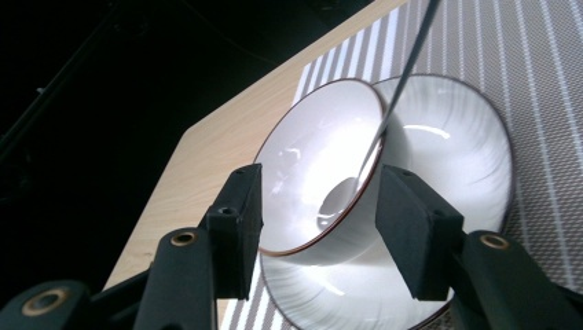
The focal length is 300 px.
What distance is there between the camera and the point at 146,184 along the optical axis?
127.8 cm

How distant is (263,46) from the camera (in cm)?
154.8

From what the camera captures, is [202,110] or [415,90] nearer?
[415,90]

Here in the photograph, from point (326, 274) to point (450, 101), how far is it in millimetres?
140

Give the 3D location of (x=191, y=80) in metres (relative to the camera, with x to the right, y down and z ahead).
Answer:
(-0.497, -0.423, 1.495)

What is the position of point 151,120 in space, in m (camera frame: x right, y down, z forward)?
(-0.621, -0.199, 1.332)

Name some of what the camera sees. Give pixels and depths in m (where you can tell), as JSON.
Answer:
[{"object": "spoon handle", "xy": [417, 51]}, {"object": "bowl", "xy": [316, 179], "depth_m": 0.221}]

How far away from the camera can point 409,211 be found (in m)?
0.08

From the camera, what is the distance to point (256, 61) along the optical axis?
1.59m

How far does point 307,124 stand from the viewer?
0.22 metres

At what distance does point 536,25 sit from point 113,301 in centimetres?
26.7

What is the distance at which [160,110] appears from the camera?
1.36 metres

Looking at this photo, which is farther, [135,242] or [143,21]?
[143,21]

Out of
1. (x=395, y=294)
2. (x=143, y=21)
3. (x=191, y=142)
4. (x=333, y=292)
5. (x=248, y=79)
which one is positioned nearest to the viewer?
(x=395, y=294)

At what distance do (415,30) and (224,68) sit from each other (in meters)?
1.44

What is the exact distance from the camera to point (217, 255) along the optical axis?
0.07m

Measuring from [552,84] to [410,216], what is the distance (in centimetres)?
15.9

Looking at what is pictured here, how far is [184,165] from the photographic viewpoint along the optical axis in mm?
645
